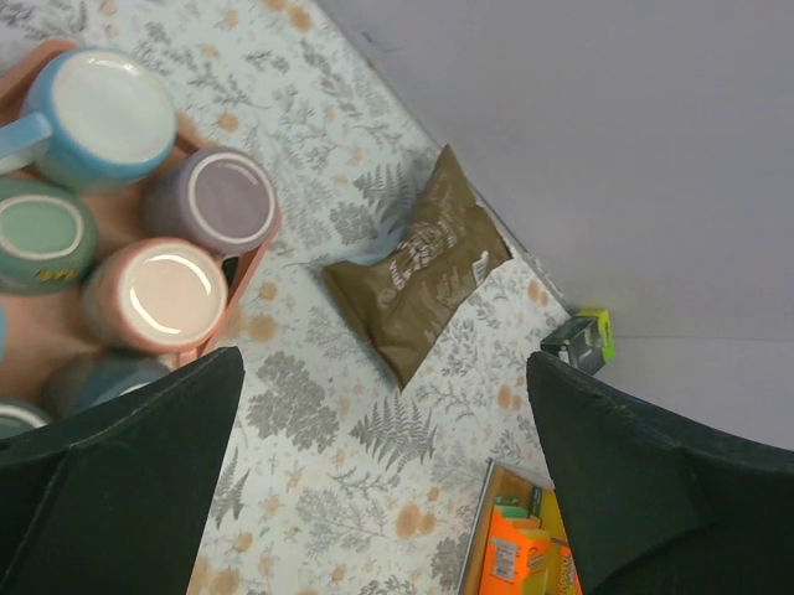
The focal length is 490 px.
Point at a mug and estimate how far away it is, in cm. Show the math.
Position in the image: (94, 129)
Edge pixels: (75, 189), (106, 49)
Size in the image = sqrt((106 - 75)^2 + (189 - 49)^2) = 143 px
True size: about 9.6 cm
Distance = focal length * true size / size in the image = 490 * 9.6 / 143 = 32.9 cm
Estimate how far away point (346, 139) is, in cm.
58.5
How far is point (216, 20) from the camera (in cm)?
47.5
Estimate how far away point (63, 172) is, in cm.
32.5
